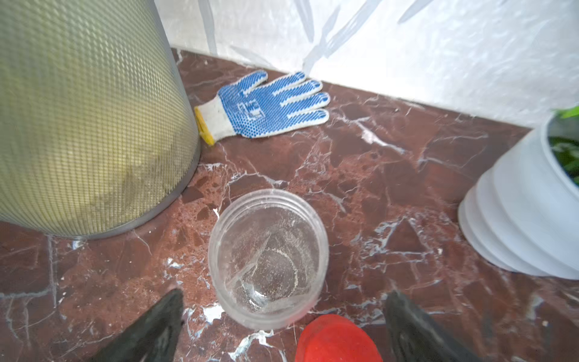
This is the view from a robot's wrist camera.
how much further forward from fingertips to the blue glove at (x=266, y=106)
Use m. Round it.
0.29
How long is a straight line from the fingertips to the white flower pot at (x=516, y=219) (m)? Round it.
0.22
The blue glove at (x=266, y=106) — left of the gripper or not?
yes
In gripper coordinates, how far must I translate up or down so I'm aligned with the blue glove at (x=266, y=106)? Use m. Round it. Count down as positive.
-0.04
